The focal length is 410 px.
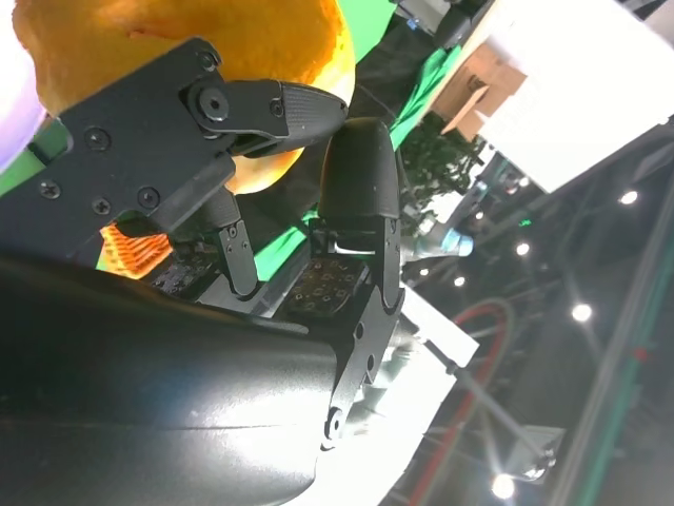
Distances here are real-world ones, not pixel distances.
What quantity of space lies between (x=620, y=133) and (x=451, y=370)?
1.833 metres

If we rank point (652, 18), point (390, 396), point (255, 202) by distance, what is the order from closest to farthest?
1. point (255, 202)
2. point (390, 396)
3. point (652, 18)

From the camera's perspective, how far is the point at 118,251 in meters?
0.370

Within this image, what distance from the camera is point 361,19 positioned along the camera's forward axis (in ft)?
2.164

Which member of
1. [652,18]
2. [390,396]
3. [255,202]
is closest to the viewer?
[255,202]

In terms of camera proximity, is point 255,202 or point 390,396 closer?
point 255,202

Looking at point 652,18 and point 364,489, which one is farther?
point 652,18

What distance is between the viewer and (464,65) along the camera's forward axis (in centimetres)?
207.4

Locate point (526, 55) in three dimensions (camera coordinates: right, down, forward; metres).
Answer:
(0.937, -0.994, 2.052)

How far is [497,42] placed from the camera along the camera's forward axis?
2076mm

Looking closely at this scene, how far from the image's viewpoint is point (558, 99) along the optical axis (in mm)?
2098

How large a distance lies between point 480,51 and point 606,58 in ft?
1.888

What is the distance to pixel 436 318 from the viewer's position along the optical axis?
2148 mm

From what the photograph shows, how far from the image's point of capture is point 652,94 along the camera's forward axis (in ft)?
6.341

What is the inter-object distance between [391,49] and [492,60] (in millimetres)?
1248

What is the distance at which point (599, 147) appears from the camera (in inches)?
84.28

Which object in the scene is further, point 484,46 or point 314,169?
point 484,46

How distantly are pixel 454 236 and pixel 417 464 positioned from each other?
3365 millimetres

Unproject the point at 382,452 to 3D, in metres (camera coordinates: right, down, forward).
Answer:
(0.204, 0.969, 1.969)

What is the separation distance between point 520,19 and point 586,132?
2.189ft

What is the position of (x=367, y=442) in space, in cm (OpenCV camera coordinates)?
(12.8, 92.2, 197.9)

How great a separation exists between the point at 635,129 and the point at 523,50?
2.248 ft

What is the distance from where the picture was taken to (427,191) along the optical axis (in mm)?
4215
